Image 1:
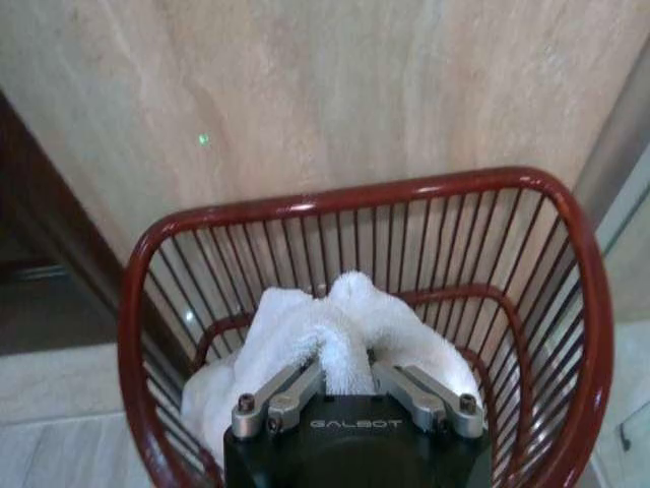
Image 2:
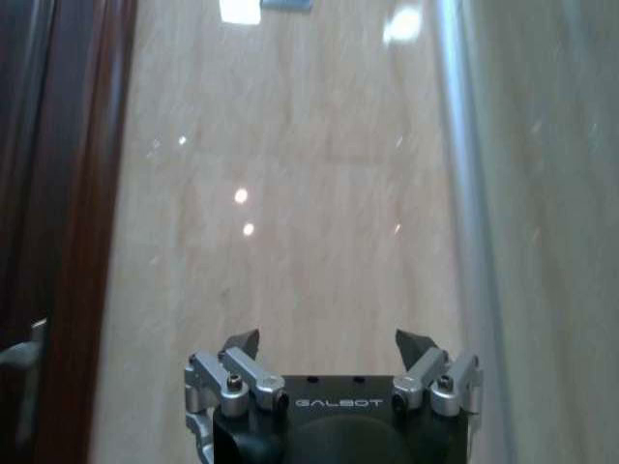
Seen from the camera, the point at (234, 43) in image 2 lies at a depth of 22 inches.
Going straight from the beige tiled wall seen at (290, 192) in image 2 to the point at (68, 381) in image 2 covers 14 inches.
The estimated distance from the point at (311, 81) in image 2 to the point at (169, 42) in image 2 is 10 inches.
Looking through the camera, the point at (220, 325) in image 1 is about 19 inches away.
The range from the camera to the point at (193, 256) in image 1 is 16 inches.
